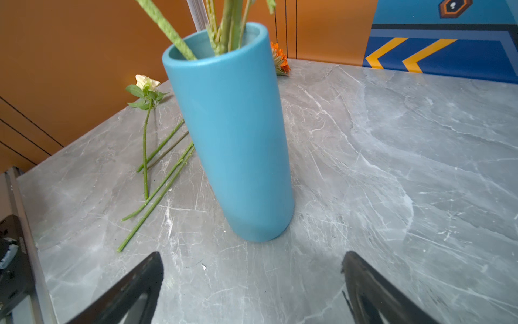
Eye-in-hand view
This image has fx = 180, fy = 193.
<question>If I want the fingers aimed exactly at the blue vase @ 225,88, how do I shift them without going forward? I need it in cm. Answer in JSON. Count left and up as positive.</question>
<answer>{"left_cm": 1.4, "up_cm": 7.3}</answer>
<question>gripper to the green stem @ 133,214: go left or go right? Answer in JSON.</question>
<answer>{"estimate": "left"}</answer>
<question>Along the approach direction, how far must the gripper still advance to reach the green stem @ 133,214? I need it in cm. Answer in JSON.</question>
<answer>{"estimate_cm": 17.4}</answer>
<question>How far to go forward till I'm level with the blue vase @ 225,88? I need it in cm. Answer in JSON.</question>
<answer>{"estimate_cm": 4.9}</answer>
